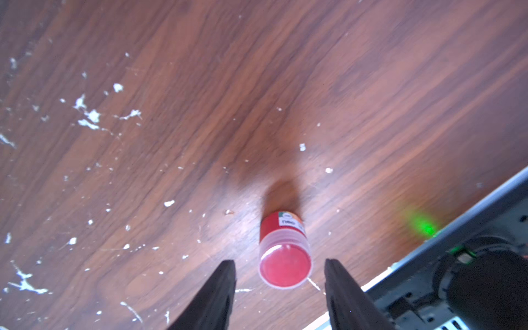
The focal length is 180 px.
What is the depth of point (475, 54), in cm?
11.4
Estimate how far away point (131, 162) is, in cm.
12.7
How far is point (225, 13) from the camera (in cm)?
10.6
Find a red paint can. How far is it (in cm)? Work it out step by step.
Pixel: (285, 265)
Edges: (259, 249), (310, 250)
Apparent size = sqrt((310 - 259)^2 + (250 - 249)^2) = 51 px
Physical size ≈ 3.1 cm
Distance from the camera = focal length * physical size / apparent size = 180 * 3.1 / 51 = 10.9 cm
